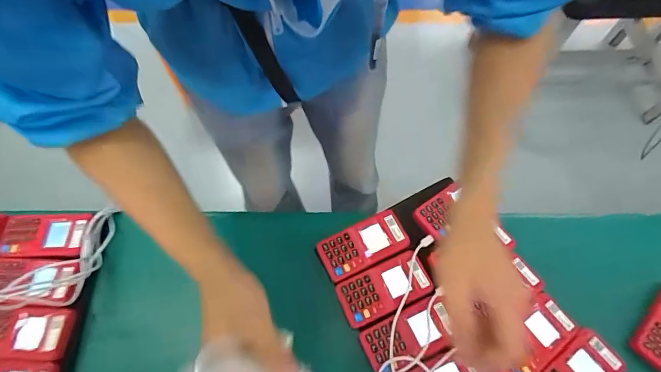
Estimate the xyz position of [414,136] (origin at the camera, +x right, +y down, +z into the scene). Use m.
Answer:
(0.287, -0.170, 1.285)

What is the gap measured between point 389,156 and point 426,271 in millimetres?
833

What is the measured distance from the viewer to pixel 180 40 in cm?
44.8

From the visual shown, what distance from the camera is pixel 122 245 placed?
0.653 metres

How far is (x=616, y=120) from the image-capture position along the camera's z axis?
1.853 m

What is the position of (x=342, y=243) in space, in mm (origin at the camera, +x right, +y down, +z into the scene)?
(17, 81, 530)

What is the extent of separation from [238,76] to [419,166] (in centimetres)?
91.2

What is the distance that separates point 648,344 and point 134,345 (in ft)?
2.424

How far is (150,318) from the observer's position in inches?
25.54

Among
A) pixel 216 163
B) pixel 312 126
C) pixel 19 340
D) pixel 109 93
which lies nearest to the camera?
pixel 109 93

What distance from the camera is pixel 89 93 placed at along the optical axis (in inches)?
12.85

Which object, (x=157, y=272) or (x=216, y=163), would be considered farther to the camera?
(x=216, y=163)

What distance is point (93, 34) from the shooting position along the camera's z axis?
0.311 meters

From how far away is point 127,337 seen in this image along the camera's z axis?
1.966 feet

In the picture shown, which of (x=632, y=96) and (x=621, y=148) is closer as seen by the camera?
(x=632, y=96)

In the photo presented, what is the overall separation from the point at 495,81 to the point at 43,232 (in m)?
0.608

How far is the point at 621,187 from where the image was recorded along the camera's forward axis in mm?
1848

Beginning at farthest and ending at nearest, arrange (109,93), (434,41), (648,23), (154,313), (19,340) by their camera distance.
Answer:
1. (648,23)
2. (434,41)
3. (154,313)
4. (19,340)
5. (109,93)

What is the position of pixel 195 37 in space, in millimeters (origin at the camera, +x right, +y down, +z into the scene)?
(-160, -175, 443)

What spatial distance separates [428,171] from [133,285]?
0.948 m

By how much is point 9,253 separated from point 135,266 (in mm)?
184

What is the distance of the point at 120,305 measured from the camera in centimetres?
61.1

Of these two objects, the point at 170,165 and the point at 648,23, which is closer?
the point at 170,165
